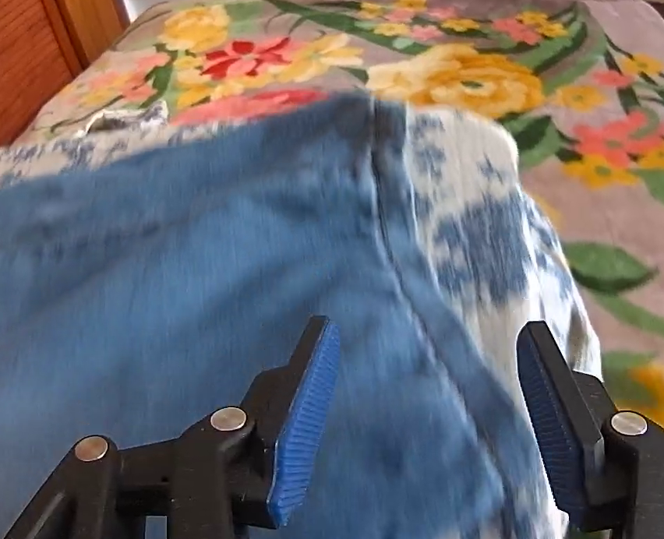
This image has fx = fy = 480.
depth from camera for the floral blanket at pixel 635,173 22.0 inches.
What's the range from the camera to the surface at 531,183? 23.2 inches.
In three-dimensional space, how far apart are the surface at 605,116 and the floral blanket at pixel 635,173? 5.6 inches.
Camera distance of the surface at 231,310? 7.5 inches.
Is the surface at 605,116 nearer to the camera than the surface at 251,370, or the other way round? The surface at 251,370.
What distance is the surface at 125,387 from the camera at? 6.9 inches.
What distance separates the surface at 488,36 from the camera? 33.8 inches.
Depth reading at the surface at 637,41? 30.2 inches.
